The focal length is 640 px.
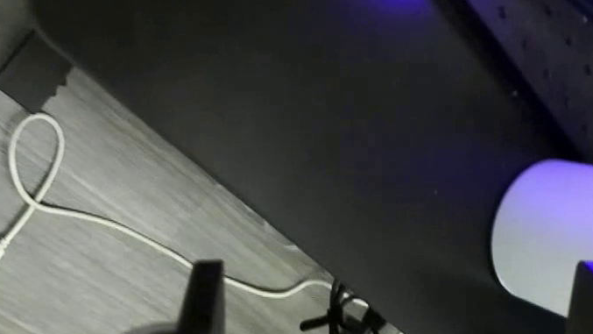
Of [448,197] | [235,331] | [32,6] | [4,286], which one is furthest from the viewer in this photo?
[235,331]

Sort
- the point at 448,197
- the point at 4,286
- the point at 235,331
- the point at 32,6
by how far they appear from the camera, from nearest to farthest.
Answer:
the point at 32,6 → the point at 448,197 → the point at 4,286 → the point at 235,331

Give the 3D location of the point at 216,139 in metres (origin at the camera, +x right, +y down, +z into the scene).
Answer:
(-0.036, -0.012, 0.289)

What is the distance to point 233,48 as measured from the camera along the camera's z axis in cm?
28.5

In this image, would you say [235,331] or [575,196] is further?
[235,331]

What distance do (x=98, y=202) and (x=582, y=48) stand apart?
0.785 meters

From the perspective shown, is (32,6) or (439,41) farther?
(439,41)

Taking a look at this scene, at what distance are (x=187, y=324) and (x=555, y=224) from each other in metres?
0.262

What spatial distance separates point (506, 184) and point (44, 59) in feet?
2.403

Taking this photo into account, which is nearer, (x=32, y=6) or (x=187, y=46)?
(x=32, y=6)

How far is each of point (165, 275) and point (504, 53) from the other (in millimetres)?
820

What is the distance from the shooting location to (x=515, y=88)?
36.0cm

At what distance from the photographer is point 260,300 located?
1.169 meters

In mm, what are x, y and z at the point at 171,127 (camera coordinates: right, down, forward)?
(-54, -17, 278)

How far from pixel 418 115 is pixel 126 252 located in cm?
77.7

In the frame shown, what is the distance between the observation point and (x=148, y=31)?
267 mm

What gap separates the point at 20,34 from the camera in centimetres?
88.9

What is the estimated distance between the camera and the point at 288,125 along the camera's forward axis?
11.97 inches

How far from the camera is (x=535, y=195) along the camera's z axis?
0.353 metres

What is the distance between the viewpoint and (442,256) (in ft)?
1.185

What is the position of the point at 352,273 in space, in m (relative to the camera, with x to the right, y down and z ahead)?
(0.029, 0.057, 0.337)

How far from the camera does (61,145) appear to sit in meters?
0.940

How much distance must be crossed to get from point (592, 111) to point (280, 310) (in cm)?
89.5
